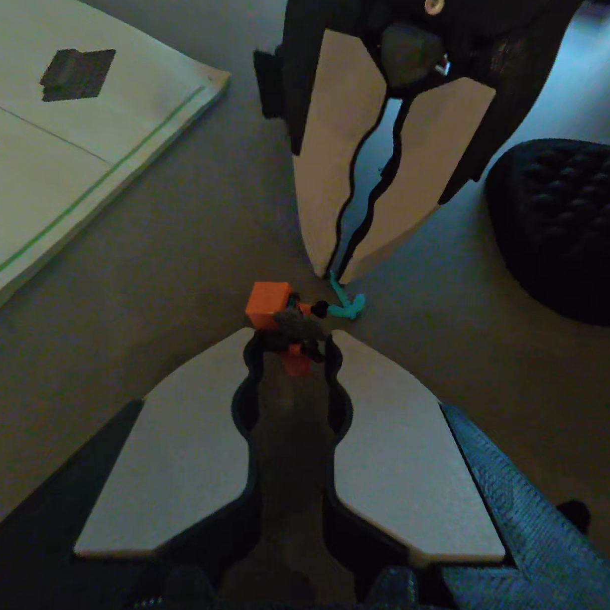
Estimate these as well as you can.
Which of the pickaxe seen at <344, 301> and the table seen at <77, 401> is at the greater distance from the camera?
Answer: pickaxe
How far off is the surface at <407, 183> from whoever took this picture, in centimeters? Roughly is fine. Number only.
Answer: 17
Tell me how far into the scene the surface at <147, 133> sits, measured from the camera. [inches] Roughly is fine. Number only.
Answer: 9
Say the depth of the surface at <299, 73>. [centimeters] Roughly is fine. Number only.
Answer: 16
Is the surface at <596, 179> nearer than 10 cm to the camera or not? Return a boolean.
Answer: false
